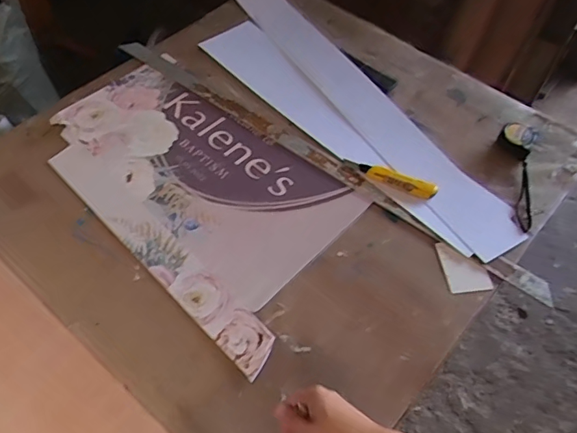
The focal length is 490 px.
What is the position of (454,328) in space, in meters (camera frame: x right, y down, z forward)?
(0.257, 0.172, 0.765)

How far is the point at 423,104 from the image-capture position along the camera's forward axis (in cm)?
107.8

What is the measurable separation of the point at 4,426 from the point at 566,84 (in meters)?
2.477

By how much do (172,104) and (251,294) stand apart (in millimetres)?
469

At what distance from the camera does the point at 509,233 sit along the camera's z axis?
865mm

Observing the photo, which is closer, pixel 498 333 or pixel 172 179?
pixel 172 179

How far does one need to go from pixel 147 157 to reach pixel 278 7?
514 millimetres

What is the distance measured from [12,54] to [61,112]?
488 mm

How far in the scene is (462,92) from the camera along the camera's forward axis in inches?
44.58

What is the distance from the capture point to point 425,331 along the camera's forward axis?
76.7cm

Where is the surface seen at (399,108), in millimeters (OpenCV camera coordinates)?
(231, -224, 1032)

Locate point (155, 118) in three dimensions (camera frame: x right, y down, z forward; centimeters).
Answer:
(-27.5, -20.2, 102.4)

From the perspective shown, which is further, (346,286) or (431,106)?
(431,106)

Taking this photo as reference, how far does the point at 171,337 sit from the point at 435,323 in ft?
1.352

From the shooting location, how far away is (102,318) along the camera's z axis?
77.6cm

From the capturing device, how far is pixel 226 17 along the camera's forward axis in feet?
4.086

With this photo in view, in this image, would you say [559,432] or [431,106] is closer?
[431,106]

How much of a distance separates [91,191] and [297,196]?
0.378 m

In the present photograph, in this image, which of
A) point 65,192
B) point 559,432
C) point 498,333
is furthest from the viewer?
point 498,333

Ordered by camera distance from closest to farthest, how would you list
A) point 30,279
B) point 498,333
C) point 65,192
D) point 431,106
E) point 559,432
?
point 30,279
point 65,192
point 431,106
point 559,432
point 498,333

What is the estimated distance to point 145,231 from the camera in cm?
86.4

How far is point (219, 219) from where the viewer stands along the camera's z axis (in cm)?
88.0

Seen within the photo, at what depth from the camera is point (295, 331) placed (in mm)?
768
